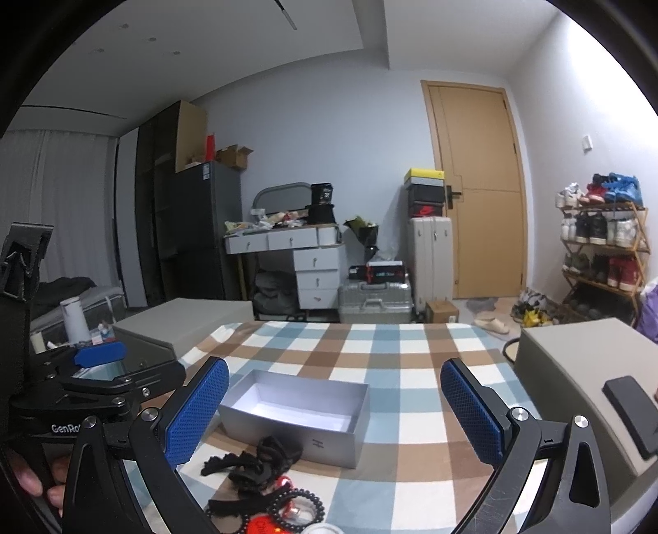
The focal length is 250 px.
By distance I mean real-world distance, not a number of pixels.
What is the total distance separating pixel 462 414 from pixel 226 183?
96.69 inches

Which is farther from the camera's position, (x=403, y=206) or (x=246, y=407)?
(x=403, y=206)

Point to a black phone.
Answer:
(633, 415)

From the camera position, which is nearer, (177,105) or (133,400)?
(133,400)

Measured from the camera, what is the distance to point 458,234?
6.722ft

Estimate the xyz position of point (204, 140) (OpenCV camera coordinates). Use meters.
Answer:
(-1.496, -1.650, 2.247)

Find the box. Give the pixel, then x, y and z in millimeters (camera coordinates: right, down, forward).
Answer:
(296,415), at (-58, 192, 336)

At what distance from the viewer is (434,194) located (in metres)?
1.660

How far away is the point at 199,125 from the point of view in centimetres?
211.8

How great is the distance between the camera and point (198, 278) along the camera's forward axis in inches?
82.42

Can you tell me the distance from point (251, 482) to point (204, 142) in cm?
308.8

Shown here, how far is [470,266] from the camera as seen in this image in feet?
6.855

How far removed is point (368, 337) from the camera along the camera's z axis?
0.599 m

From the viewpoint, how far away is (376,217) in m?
2.152

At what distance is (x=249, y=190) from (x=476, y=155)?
2.203 meters

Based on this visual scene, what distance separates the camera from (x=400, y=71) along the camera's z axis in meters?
1.747

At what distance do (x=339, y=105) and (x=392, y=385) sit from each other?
242.9cm

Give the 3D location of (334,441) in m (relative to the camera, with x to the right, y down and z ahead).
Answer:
(-0.002, 0.168, 0.236)
